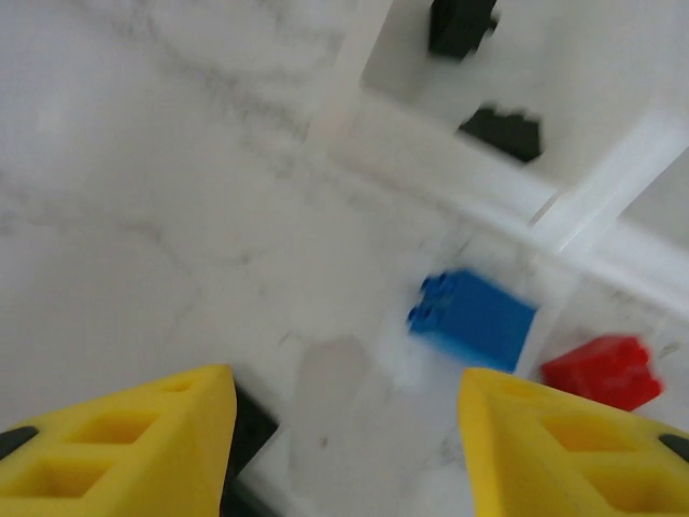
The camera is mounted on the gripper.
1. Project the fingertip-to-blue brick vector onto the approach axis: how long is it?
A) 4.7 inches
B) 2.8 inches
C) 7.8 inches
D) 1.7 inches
B) 2.8 inches
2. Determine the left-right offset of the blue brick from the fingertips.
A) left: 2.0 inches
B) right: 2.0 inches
B) right: 2.0 inches
